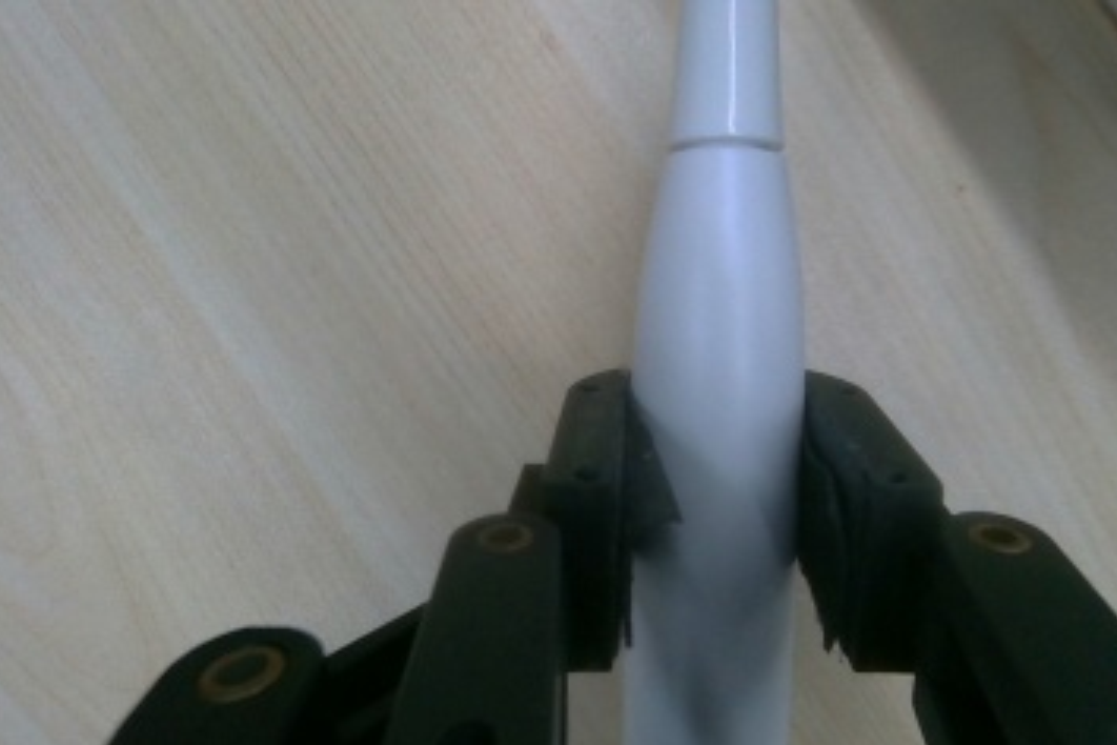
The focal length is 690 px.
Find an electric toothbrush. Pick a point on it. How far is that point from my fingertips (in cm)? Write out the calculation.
Where the fingertips would meet: at (699, 418), depth ~ 11.2 cm
Electric toothbrush: at (721, 333), depth ~ 8.5 cm
Ahead = object depth - fingertip depth = 8.5 - 11.2 = -2.7 cm
Right of the fingertips ~ 0.0 cm
Down from the fingertips ~ -1.2 cm
Straight-line distance = sqrt(ahead**2 + right**2 + down**2) = sqrt((-2.7)**2 + 0.0**2 + (-1.2)**2) = 3.0 cm
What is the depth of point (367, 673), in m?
0.063
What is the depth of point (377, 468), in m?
0.125
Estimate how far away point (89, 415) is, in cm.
12.4
